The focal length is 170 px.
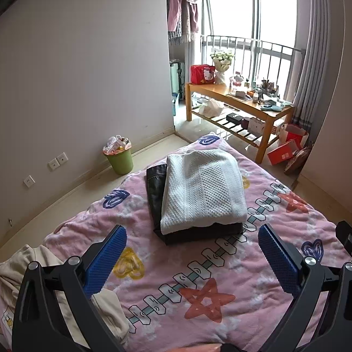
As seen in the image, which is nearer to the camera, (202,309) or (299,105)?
(202,309)

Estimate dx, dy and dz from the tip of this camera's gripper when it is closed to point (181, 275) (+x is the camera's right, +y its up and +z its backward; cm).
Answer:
(0.0, -26.9, -33.6)

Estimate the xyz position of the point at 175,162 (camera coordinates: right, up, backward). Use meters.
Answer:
(-0.004, 0.052, -0.659)

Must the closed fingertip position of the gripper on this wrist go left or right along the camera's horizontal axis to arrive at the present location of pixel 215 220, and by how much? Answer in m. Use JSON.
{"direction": "right", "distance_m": 0.106}

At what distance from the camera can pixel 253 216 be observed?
58.6 cm

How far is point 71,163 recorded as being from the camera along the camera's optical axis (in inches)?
51.41

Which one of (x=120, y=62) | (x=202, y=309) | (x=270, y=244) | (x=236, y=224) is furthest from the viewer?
(x=120, y=62)

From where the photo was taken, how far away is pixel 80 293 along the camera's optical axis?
57mm

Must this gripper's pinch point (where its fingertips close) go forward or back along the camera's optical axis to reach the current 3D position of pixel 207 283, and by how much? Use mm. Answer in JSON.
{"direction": "forward", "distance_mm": 311}

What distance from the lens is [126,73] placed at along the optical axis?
1.178 meters

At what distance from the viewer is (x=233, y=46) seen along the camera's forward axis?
1.533 meters

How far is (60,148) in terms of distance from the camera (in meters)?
1.159

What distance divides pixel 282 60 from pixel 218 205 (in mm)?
1767

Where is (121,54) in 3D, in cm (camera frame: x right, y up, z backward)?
(-45.9, 96.6, -104.2)

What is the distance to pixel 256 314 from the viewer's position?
349 millimetres

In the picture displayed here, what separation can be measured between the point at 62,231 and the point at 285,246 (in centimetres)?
76.3

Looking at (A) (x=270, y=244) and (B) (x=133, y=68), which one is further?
(B) (x=133, y=68)

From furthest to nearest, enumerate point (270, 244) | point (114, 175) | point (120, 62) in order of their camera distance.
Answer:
1. point (114, 175)
2. point (120, 62)
3. point (270, 244)

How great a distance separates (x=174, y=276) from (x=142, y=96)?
143.3cm

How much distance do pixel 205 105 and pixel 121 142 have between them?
1.041 metres

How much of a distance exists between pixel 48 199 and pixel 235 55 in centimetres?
257.7

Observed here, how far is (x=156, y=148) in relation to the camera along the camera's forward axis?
1706mm

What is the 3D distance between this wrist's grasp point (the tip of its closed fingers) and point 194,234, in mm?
436

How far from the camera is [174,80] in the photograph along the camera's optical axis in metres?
2.169

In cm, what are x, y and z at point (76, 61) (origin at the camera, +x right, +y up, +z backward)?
(-73.9, 82.9, -86.0)

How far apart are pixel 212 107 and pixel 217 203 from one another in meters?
1.494

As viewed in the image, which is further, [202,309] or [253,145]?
[253,145]
